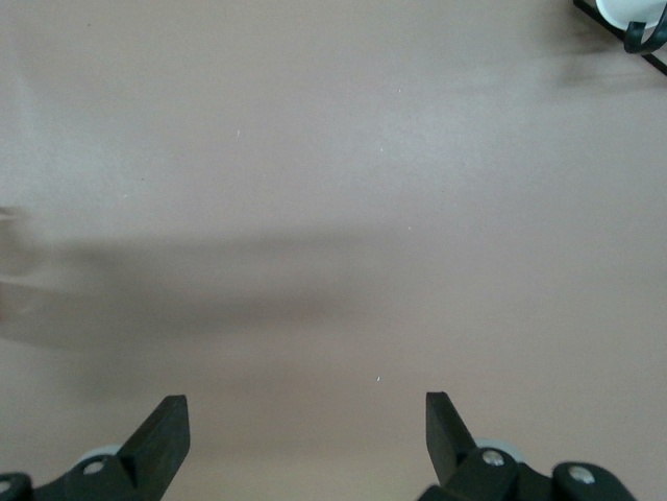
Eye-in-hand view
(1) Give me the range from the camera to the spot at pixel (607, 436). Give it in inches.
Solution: 22.9 inches
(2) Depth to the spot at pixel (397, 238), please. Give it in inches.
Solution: 21.7 inches
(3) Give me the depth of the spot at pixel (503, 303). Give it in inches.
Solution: 21.9 inches
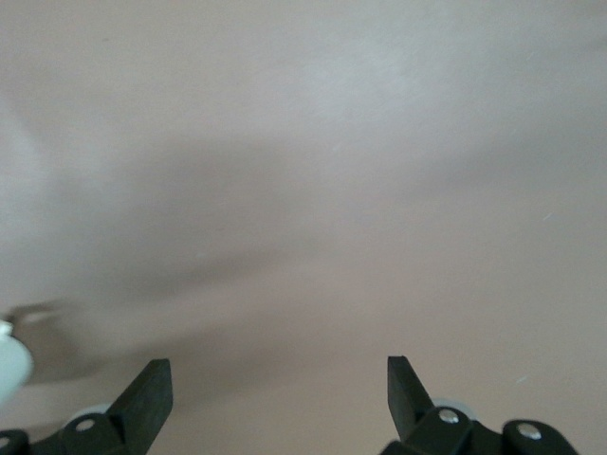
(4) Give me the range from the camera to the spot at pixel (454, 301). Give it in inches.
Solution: 17.5 inches
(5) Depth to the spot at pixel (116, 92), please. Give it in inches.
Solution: 13.8 inches
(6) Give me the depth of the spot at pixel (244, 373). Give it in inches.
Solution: 17.7 inches
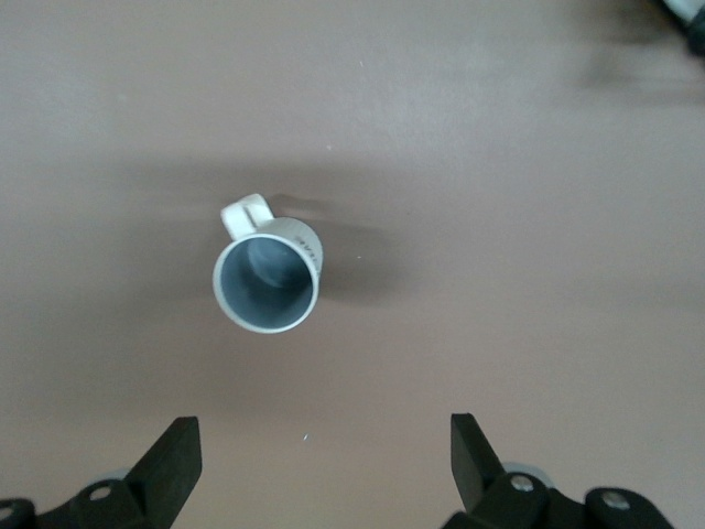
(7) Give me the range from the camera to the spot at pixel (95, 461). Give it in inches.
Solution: 20.0 inches
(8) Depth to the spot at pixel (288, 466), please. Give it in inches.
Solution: 19.9 inches
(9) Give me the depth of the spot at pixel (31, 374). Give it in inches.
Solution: 18.7 inches
